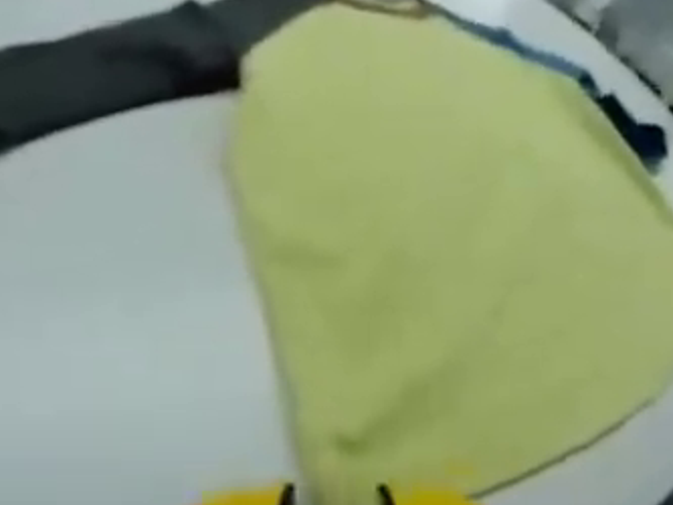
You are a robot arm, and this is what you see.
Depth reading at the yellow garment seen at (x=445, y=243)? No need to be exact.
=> Around 198 millimetres.
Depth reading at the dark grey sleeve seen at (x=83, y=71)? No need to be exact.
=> Around 227 millimetres.
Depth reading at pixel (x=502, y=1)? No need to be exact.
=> Around 576 millimetres.
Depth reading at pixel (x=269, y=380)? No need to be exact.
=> Around 142 millimetres.
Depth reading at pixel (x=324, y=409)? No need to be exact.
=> Around 138 millimetres.
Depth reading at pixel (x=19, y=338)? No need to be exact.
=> Around 128 millimetres.
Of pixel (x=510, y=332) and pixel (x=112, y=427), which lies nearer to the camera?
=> Pixel (x=112, y=427).
